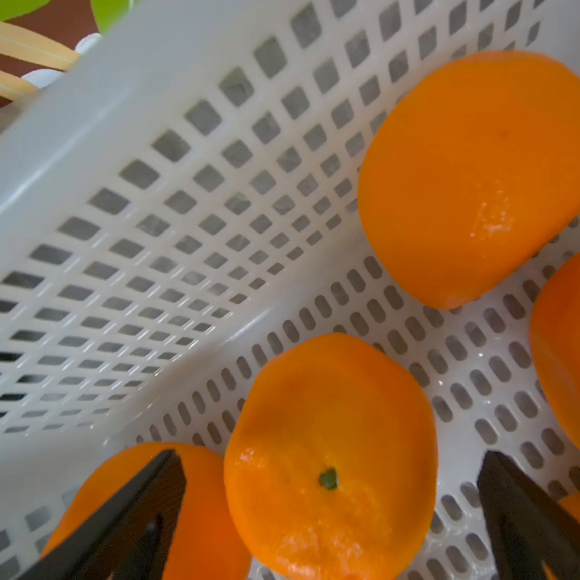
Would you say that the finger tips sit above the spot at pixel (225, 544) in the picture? yes
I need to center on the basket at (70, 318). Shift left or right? left
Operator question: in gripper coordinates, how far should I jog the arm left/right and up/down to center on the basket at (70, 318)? left: 87 mm; up: 26 mm
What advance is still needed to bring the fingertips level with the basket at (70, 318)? about 32 mm
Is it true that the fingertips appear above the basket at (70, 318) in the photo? no
